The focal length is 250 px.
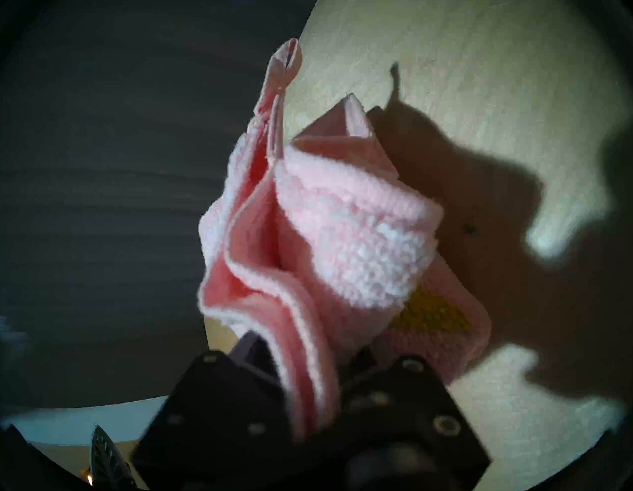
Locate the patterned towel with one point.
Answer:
(428, 317)

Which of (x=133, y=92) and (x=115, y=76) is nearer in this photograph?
(x=115, y=76)

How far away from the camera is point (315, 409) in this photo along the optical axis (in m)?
0.06

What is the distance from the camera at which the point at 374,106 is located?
0.17m

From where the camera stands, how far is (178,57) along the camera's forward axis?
59.5 centimetres

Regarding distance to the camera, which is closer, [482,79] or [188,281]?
[482,79]

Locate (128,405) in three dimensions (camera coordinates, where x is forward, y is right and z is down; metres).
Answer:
(1.075, -1.009, 0.865)

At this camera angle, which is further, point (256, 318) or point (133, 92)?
point (133, 92)

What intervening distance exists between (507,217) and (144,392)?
241.5 cm

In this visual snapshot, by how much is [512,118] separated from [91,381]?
2.57 meters

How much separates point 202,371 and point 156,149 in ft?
3.21

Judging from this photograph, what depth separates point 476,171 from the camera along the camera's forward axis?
12.0 centimetres

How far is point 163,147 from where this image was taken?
2.623 feet

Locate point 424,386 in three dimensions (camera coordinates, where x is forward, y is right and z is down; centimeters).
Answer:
(6.5, 3.1, 4.0)

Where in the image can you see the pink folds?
(340, 239)

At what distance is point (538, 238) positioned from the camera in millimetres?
98

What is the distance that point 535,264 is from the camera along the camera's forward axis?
0.10 m

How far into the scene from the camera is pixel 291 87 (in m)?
0.27

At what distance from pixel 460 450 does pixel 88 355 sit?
2.56 metres
